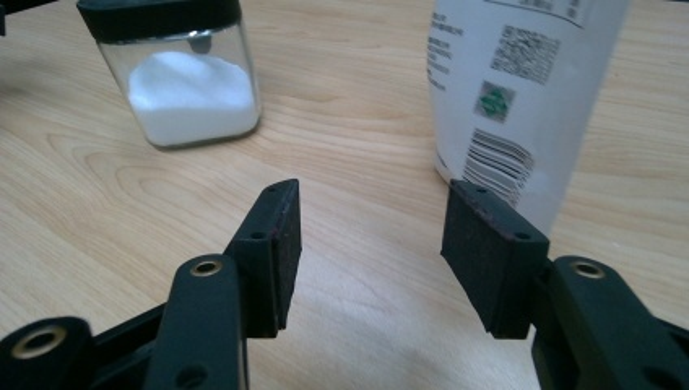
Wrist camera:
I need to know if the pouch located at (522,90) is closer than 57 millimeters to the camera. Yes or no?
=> No.
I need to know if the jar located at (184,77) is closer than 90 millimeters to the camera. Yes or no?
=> No.
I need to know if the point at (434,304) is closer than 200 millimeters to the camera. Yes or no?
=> Yes.
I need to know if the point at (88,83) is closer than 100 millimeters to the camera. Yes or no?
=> No.
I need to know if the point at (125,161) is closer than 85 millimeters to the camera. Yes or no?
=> No.
